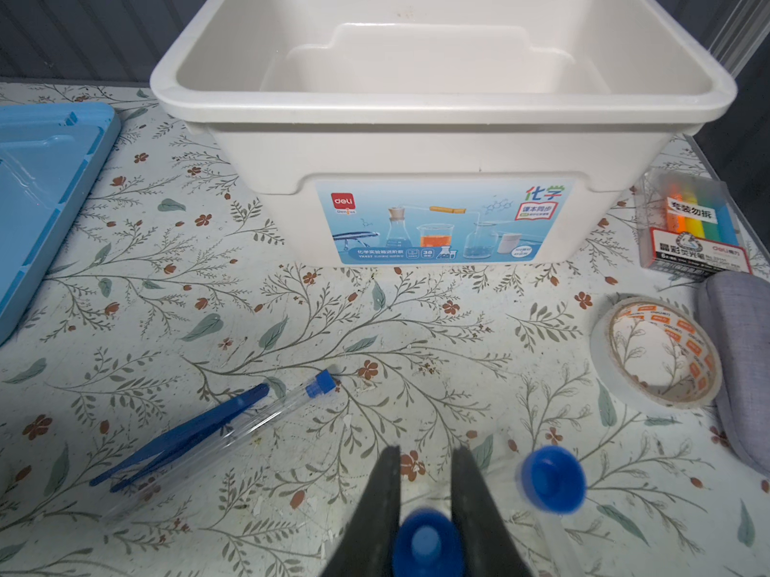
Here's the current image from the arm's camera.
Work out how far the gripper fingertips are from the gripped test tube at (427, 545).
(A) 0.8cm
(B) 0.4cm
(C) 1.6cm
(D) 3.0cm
(D) 3.0cm

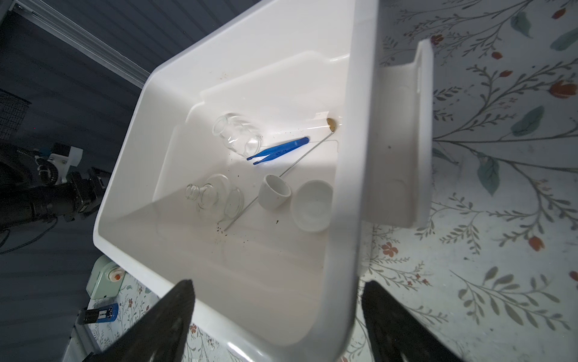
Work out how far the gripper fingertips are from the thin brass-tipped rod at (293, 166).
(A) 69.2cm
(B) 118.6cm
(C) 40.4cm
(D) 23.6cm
(D) 23.6cm

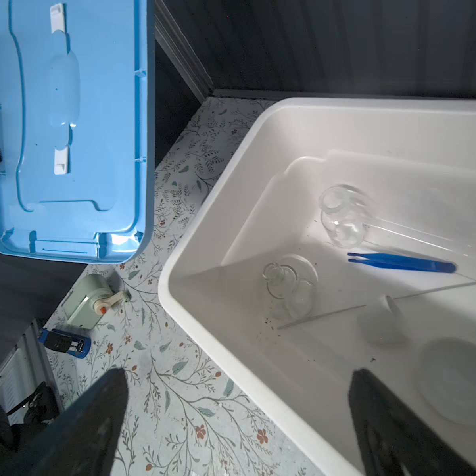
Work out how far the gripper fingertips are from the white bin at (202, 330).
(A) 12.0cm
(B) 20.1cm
(A) 12.0cm

